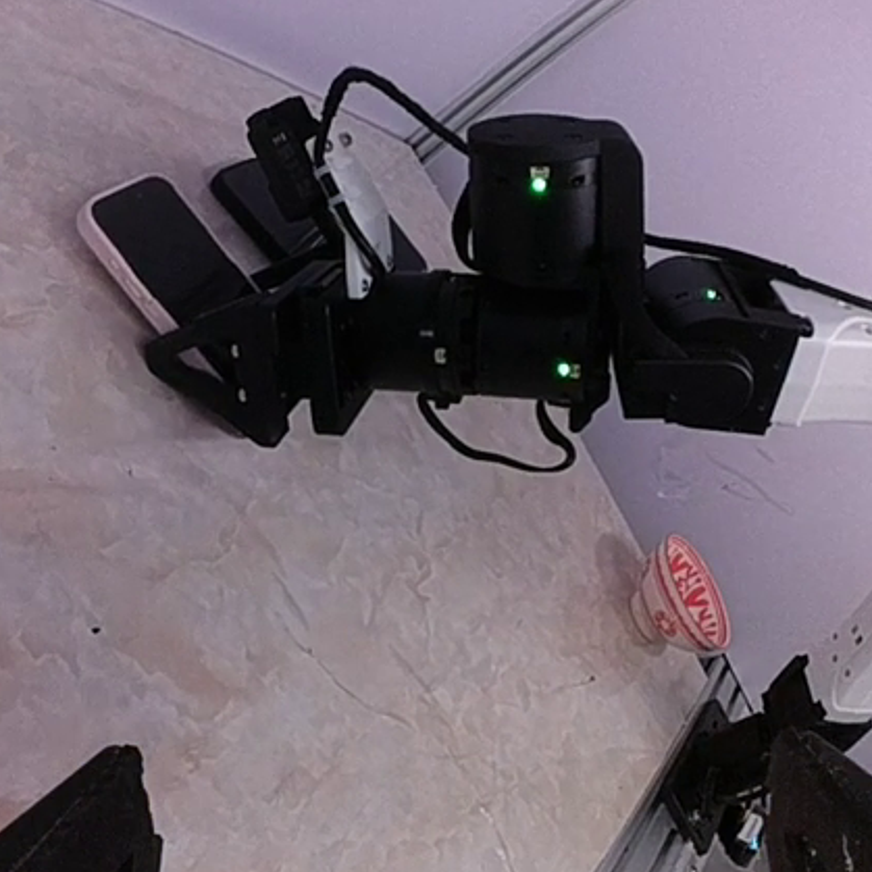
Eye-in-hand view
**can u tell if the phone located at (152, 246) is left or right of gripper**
Left.

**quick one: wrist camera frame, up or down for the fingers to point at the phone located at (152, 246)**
Up.

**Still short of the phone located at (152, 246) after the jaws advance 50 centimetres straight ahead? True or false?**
False.

